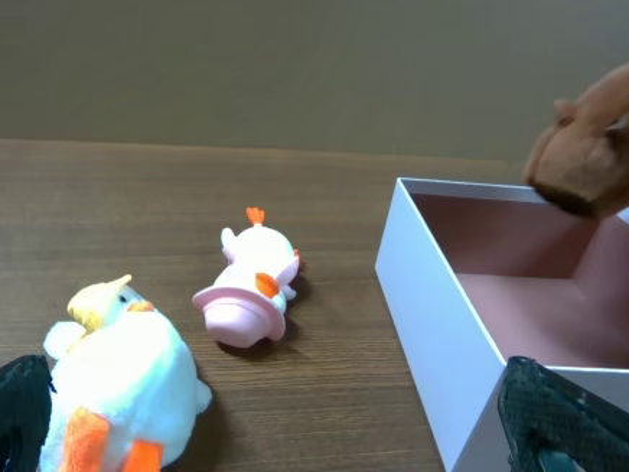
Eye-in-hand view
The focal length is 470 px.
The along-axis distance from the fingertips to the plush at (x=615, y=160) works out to 16 centimetres.
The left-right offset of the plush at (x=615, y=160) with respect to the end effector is 18 centimetres right.
